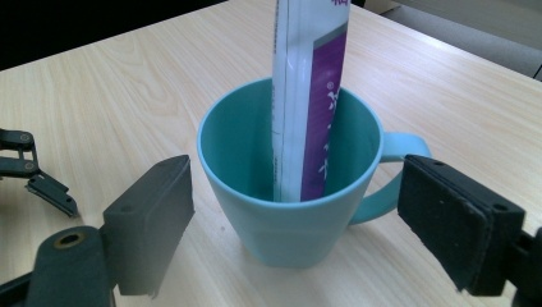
Query: If I'm looking through this camera, how far away is the point at (504, 97)? A rough figure will do.
Result: The camera depth at the point at (504, 97) is 29cm.
Query: Work out how far the point at (137, 90) is from the camera's viewpoint. A rough figure will do.
Result: From the lens, the point at (137, 90) is about 33cm away.
Query: What depth does the camera see the point at (426, 22) at? A rough figure will do.
Result: The distance between the camera and the point at (426, 22) comes out to 181cm.
Query: Need depth of the point at (492, 70) from the camera. A rough figure will do.
Result: The point at (492, 70) is at a depth of 32cm.
Query: What depth would a depth sensor at the camera report for the point at (225, 63)? A rough figure will do.
Result: The point at (225, 63) appears at a camera distance of 36cm.
Query: distance from camera to the point at (522, 118)? A rough figure will do.
Result: From the viewpoint of this photo, the point at (522, 118) is 27cm away.
